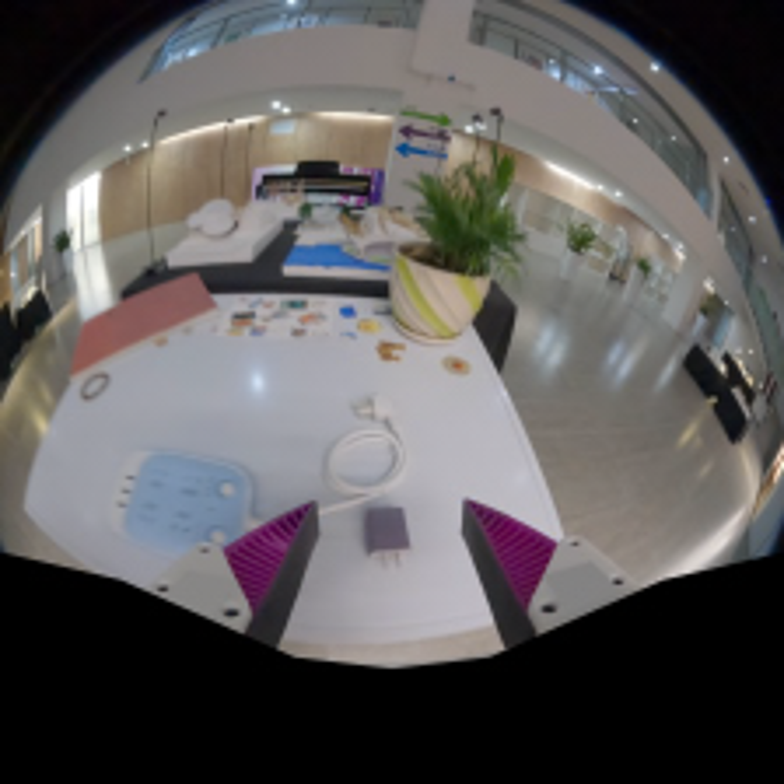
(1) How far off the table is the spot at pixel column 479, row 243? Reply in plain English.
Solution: Measured up from the table, the spot at pixel column 479, row 243 is at 207 mm.
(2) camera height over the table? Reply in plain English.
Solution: The lens's height over the table is 299 mm.
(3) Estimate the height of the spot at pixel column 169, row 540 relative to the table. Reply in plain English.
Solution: The spot at pixel column 169, row 540 is 32 mm above the table.
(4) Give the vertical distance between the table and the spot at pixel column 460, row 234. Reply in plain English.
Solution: Measured up from the table, the spot at pixel column 460, row 234 is at 212 mm.
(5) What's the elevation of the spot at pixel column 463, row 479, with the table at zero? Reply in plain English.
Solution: Relative to the table, the height of the spot at pixel column 463, row 479 is 0 mm.
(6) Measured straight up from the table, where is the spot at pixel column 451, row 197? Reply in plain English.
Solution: Relative to the table, the height of the spot at pixel column 451, row 197 is 265 mm.
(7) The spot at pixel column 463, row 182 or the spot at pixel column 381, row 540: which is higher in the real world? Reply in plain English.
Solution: The one that's higher is the spot at pixel column 463, row 182.
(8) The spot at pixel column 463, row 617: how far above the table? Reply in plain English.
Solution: Measured up from the table, the spot at pixel column 463, row 617 is at 0 mm.
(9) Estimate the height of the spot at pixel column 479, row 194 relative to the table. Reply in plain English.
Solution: Measured up from the table, the spot at pixel column 479, row 194 is at 282 mm.
